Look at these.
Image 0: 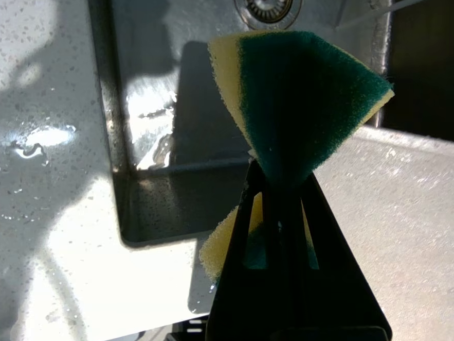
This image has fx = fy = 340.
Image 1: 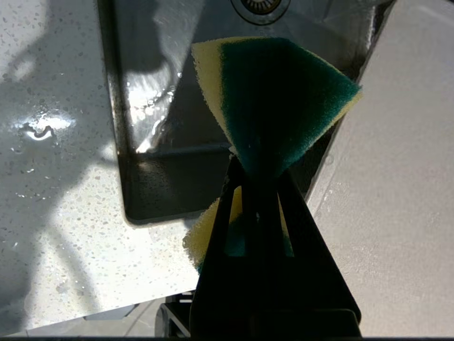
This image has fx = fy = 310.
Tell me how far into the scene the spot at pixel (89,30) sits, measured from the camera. 26 centimetres
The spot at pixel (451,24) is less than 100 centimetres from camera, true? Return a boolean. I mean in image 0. true
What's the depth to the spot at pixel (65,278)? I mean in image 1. 32 centimetres
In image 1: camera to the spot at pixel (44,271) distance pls 31 centimetres
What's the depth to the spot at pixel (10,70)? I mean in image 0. 28 centimetres
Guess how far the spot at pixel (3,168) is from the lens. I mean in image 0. 29 centimetres
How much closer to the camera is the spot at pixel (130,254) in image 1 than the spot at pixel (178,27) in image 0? 19 centimetres
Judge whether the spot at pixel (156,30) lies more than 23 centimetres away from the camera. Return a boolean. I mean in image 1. true
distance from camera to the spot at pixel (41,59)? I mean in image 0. 28 centimetres
